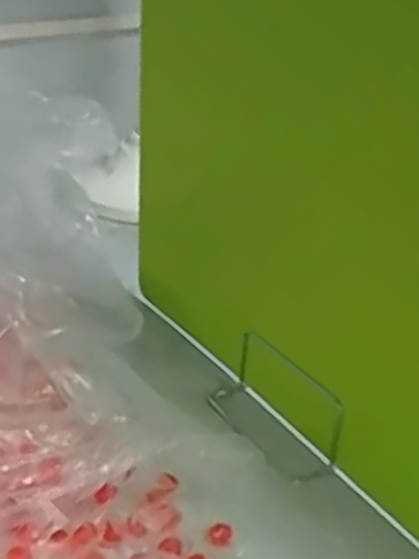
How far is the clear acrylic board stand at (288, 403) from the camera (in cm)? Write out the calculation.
Edges: (222, 385), (331, 472)
Real size ≈ 13.7 cm
Size in pixels = √((331 - 222)² + (472 - 385)²) = 139 px
Focal length ≈ 810 px
Depth = focal length · real size / size in pixels = 810 · 13.7 / 139 = 79.8 cm
